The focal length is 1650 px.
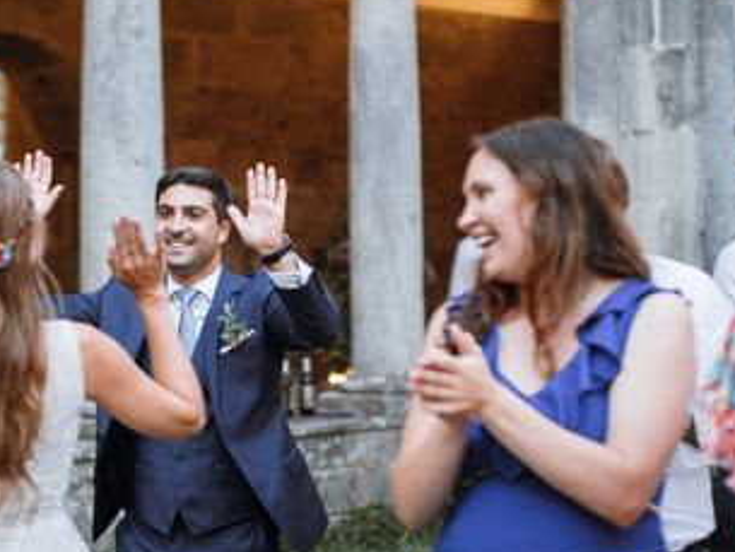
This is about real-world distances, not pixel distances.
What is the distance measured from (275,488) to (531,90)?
13282mm

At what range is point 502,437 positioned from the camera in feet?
8.24

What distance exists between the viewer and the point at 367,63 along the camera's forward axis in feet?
33.9

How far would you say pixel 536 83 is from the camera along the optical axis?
17.1 meters

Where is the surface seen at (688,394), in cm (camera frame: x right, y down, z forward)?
(49, 18, 260)

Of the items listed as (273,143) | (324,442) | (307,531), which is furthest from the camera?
(273,143)

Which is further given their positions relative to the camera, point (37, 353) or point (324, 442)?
point (324, 442)

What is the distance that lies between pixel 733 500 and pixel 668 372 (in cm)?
133

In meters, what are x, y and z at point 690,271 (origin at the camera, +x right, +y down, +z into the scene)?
(0.65, -0.01, 3.44)

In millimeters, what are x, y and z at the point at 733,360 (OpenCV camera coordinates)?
(519, 120, 2415)

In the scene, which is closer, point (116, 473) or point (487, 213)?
point (487, 213)

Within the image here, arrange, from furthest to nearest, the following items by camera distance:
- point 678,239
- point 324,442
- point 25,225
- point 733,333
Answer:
1. point 678,239
2. point 324,442
3. point 25,225
4. point 733,333

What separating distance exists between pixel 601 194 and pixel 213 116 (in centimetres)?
1169

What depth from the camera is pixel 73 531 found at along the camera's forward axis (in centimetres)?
325

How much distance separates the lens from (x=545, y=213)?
2.65 m

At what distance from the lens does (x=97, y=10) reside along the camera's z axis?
8.82m

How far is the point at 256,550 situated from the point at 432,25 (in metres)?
12.3

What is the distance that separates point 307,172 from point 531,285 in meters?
12.3

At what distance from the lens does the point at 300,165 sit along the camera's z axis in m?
14.9

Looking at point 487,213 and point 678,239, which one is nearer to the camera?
point 487,213

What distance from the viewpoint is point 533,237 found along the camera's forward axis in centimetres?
264

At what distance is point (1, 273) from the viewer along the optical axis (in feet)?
9.75

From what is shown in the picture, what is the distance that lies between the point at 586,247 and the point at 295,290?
5.37ft
